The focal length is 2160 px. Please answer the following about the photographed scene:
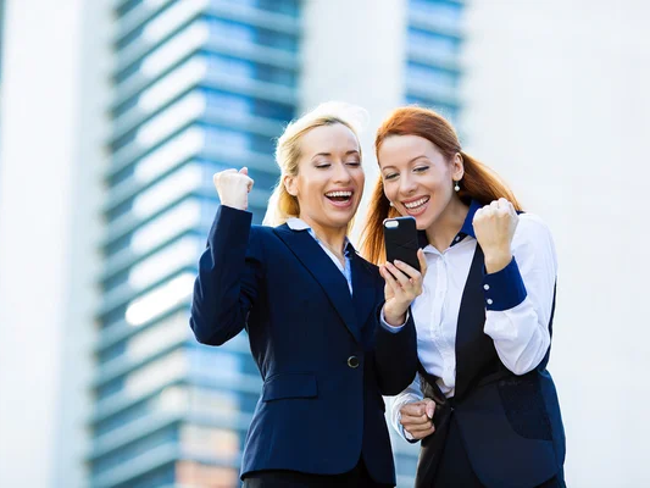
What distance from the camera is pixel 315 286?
629 cm

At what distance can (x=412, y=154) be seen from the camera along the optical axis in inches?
263

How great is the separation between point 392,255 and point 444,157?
30.9 inches

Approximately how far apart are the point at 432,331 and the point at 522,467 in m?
0.66

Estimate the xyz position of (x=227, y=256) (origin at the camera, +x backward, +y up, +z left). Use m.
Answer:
(-5.89, -0.03, 0.27)

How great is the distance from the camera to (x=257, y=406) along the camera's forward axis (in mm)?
6066

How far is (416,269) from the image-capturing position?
6.07 meters

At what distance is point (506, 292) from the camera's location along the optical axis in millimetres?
5880

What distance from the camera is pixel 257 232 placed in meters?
6.45

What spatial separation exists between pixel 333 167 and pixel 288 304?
656 millimetres

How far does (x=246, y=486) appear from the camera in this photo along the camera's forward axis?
591 centimetres

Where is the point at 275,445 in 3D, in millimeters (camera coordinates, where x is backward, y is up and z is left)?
(-5799, -541, 134)

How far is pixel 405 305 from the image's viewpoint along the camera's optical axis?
6039 millimetres

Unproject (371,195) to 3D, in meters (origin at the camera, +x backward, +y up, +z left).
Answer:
(-7.29, 0.16, -0.16)

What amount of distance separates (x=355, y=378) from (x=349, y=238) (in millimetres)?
1012

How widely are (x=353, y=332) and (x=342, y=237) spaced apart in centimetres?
69

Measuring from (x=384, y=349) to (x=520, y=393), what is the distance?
399 millimetres

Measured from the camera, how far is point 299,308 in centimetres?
619
